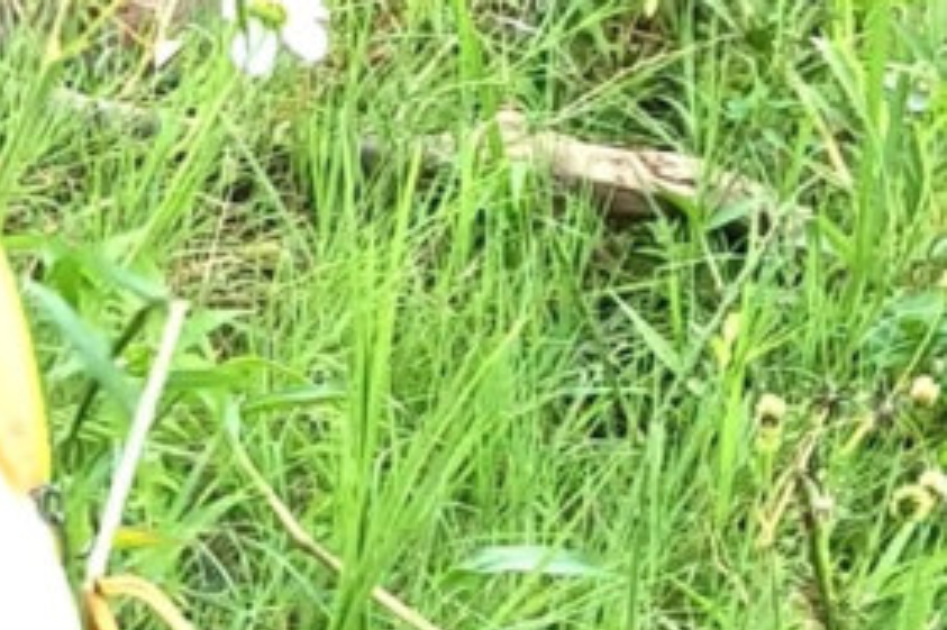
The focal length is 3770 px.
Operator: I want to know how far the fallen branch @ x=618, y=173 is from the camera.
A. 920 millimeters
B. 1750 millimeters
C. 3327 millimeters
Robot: B
